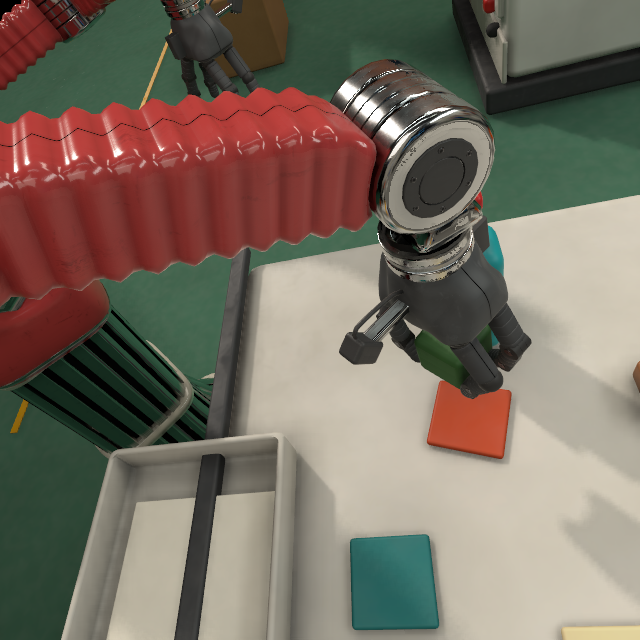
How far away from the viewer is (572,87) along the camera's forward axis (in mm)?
2067

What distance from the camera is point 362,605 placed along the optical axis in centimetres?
47.1

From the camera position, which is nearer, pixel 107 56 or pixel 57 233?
pixel 57 233

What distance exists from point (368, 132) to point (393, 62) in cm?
5.2

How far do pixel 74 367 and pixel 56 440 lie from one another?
1.159m

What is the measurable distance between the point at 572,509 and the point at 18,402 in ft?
6.673

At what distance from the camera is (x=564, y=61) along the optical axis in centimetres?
200.6

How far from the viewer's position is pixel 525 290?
633 millimetres

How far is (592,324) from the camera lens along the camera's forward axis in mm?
582

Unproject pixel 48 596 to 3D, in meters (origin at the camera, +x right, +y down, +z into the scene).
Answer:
(-0.786, 0.801, 1.455)

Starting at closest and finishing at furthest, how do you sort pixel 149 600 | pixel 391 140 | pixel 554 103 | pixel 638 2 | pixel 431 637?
pixel 391 140, pixel 431 637, pixel 149 600, pixel 638 2, pixel 554 103

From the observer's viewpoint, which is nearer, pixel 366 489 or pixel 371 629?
pixel 371 629

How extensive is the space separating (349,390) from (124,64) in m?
3.863

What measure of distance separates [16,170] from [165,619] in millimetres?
476

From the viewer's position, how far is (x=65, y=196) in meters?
0.190

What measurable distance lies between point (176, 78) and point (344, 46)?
1.130 metres

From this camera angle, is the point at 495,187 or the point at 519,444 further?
the point at 495,187

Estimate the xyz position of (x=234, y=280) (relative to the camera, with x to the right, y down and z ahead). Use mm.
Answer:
(-127, -59, 749)

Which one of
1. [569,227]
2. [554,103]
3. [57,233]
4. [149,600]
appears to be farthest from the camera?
[554,103]

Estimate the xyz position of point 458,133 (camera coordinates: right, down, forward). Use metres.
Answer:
(0.065, -0.088, 0.237)

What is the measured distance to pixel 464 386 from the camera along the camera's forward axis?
419 millimetres

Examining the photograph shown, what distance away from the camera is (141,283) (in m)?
2.157

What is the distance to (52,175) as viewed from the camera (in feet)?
0.604
